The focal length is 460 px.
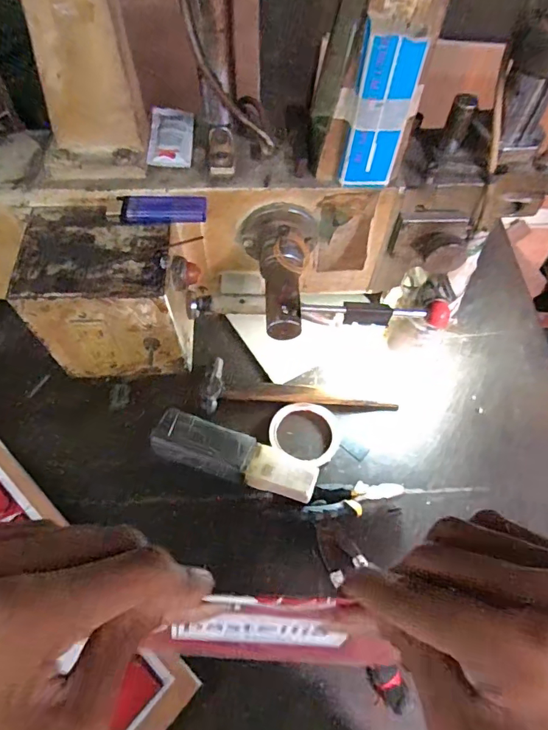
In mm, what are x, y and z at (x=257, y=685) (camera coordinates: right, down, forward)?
(-18, 340, 490)

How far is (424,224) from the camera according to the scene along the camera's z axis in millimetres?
419

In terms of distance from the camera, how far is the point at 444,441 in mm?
624

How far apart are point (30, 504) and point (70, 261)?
351 mm

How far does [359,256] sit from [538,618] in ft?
1.220

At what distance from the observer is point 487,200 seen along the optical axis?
41.5cm

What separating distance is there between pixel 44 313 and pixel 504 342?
2.045ft

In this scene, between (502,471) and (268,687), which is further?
(502,471)

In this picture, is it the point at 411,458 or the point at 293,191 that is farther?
the point at 411,458

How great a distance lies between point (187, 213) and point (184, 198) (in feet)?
0.043

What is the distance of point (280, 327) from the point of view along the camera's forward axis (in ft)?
1.230

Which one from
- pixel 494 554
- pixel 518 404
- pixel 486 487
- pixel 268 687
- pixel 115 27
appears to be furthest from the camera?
pixel 518 404

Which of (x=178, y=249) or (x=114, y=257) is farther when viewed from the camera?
(x=178, y=249)

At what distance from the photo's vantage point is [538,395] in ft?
2.142

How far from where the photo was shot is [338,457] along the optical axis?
2.010ft

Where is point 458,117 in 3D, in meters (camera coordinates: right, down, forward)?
(0.155, -0.209, 0.389)

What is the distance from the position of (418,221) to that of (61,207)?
309 millimetres

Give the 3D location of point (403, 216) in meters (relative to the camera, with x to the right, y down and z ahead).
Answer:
(0.117, -0.134, 0.420)

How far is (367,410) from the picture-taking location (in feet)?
2.130

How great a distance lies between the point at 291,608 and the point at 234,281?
1.125ft

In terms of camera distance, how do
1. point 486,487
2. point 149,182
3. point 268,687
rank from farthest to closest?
point 486,487 → point 268,687 → point 149,182

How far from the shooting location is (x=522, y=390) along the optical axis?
659 millimetres

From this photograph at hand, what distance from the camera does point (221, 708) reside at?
0.480 metres
